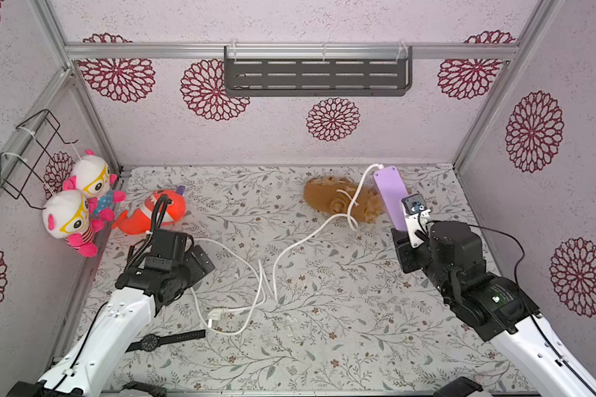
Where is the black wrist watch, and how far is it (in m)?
(151, 341), 0.861 m
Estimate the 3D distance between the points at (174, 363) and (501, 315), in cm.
67.5
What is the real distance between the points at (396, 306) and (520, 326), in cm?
46.4
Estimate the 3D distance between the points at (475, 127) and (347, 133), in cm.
39.8
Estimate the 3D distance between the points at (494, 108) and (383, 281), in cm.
61.8
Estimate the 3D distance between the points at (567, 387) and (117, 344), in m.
0.565
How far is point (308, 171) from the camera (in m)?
1.229
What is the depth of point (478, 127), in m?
1.131
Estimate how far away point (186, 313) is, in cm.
91.3
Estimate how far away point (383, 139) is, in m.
1.214
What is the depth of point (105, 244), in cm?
105.6
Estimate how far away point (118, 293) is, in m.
0.564
